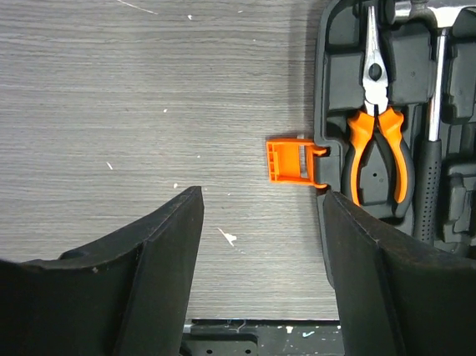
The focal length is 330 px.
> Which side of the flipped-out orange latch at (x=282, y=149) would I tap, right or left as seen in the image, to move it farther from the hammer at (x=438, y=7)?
right
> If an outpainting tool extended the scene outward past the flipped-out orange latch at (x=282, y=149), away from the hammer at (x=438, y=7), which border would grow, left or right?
left
